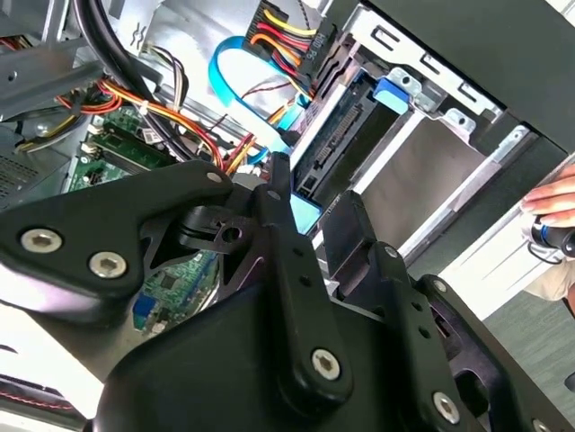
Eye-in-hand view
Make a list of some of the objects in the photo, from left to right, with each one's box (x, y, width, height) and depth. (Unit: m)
1. green circuit board: [66, 113, 152, 223]; 0.431 m
2. thick black cable: [73, 0, 121, 160]; 0.187 m
3. thick black cable: [87, 0, 108, 160]; 0.255 m
4. multicolored wire bundle: [102, 80, 122, 88]; 0.228 m
5. green circuit board: [103, 107, 39, 29]; 0.320 m
6. blue flat cable: [208, 36, 82, 118]; 0.153 m
7. multicolored wire bundle: [250, 10, 66, 89]; 0.152 m

